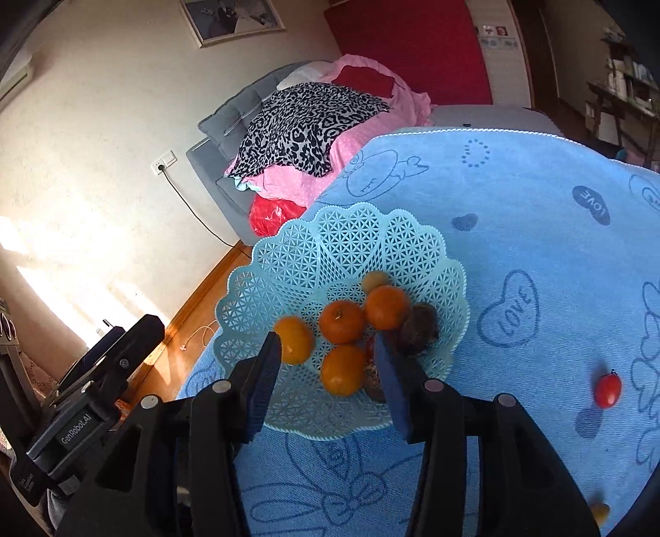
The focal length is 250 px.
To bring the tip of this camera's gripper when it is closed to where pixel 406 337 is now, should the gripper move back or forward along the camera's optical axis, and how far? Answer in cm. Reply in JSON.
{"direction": "forward", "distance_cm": 3.8}

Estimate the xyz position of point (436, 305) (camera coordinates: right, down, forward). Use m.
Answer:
(0.088, 0.027, 0.193)

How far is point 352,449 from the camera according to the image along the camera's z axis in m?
0.157

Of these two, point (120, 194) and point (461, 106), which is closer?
point (120, 194)

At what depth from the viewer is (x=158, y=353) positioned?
1.449m

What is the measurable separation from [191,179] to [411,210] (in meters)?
1.643

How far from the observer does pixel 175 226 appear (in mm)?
1448

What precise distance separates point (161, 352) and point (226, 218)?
1.093m

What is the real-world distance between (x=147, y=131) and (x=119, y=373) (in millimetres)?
1736

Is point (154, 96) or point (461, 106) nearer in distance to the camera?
point (154, 96)

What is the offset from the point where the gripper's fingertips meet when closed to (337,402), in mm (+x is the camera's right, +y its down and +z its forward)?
(6, 61, 43)

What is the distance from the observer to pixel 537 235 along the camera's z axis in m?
0.207

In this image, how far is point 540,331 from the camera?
0.503 ft

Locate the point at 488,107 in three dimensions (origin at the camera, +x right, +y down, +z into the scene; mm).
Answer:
(1476, -1516, 1615)

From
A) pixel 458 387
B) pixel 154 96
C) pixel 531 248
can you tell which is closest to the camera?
pixel 458 387

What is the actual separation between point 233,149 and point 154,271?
37.40 inches

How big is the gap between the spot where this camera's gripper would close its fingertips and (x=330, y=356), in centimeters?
6.3

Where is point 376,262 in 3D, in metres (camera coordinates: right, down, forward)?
(0.050, -0.010, 0.255)

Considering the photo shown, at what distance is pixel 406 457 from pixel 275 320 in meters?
0.177

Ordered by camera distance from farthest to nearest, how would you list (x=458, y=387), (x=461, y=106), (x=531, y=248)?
(x=461, y=106) → (x=531, y=248) → (x=458, y=387)

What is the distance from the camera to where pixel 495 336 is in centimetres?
17.2

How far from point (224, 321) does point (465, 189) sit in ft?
1.086

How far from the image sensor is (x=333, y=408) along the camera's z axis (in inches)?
6.51

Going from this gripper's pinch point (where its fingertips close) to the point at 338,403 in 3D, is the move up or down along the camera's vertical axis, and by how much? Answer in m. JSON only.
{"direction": "down", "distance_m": 0.061}

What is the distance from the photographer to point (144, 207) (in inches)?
49.28

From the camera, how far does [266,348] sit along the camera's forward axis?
103 millimetres

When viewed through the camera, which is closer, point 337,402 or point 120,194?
point 337,402
